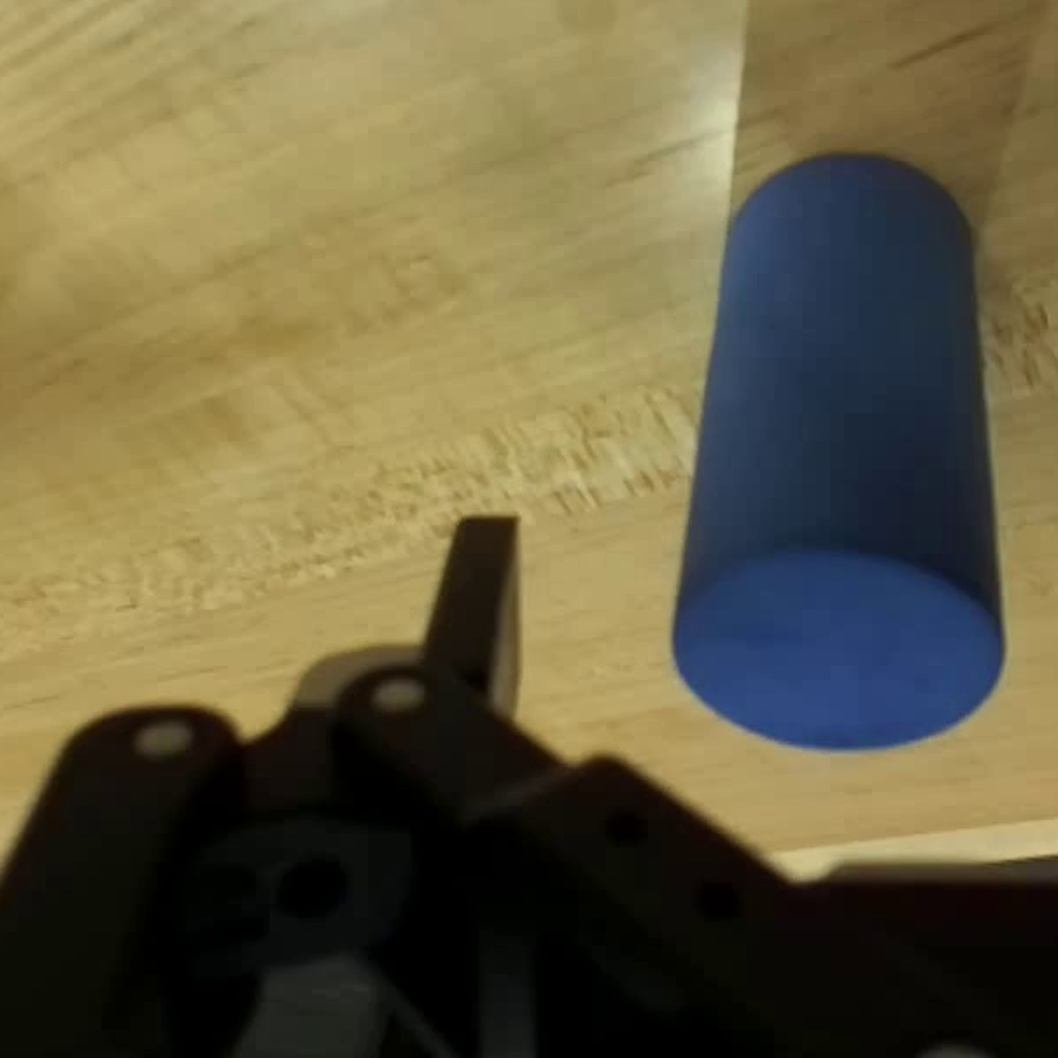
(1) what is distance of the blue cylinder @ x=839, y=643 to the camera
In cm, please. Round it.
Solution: 14
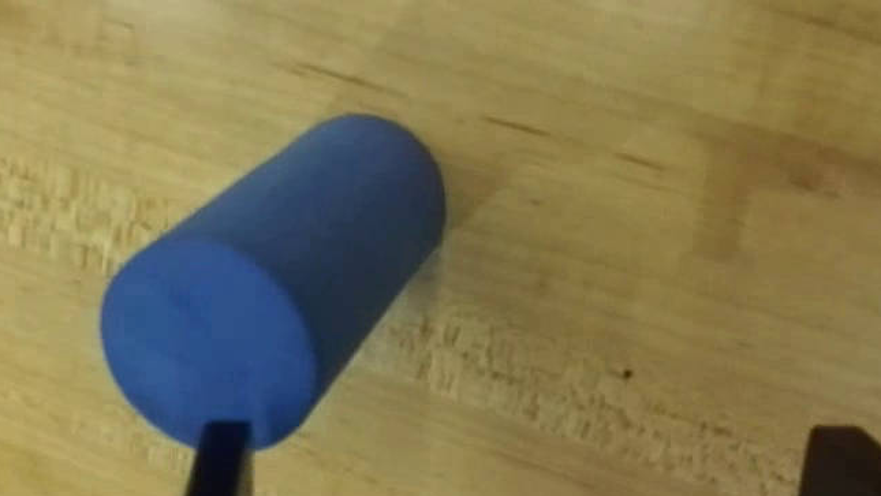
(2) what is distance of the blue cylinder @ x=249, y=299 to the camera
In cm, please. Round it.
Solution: 15
